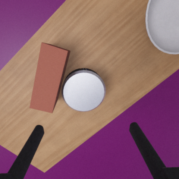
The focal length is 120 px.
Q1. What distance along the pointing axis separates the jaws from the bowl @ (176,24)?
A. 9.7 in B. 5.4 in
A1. B

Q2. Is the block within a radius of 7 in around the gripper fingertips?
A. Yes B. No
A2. A

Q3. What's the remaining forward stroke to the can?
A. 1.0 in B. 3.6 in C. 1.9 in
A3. B

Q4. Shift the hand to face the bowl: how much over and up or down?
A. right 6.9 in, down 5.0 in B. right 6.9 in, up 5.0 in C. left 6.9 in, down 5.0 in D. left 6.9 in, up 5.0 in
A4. B

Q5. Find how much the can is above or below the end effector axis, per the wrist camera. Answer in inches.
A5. Up 0.5 in

